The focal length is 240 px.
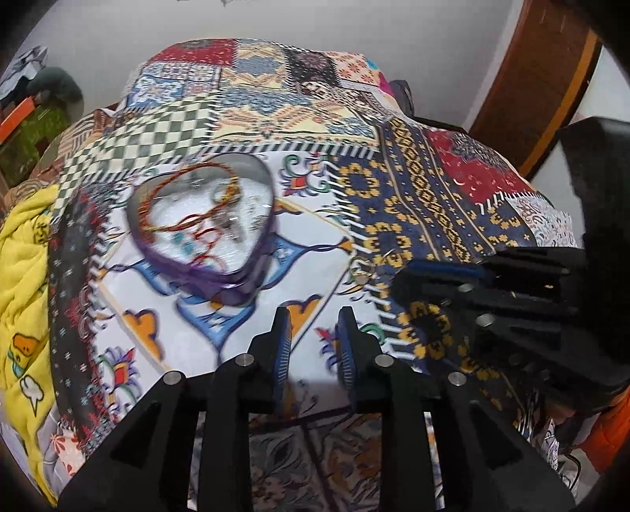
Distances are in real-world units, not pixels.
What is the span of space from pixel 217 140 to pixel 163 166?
0.175ft

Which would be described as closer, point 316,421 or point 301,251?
point 316,421

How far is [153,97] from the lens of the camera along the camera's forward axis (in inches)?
12.58

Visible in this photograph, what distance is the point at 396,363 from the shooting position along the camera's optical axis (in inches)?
2.93

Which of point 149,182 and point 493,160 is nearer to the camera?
point 149,182

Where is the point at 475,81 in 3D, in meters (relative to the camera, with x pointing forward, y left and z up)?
(1.256, -1.290, 1.395)

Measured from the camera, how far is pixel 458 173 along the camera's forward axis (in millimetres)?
243

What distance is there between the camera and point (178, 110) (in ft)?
0.641

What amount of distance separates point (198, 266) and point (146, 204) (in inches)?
2.38

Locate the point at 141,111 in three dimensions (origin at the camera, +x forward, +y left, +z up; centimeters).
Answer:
(30.5, 32.9, 26.7)

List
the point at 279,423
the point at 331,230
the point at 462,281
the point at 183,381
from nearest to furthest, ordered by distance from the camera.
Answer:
the point at 183,381, the point at 279,423, the point at 462,281, the point at 331,230

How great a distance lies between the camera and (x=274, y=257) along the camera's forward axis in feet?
0.491

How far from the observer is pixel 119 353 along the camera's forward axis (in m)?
0.096

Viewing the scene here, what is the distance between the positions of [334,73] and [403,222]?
566mm

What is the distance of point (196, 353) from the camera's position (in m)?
0.102

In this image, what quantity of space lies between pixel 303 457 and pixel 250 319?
76 millimetres

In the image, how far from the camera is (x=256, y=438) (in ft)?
0.271

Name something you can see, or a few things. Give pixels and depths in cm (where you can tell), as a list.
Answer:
- heart-shaped purple tin (205,221): 12.9 cm
- yellow blanket (24,276)
- patterned bedspread (315,213): 17.7 cm
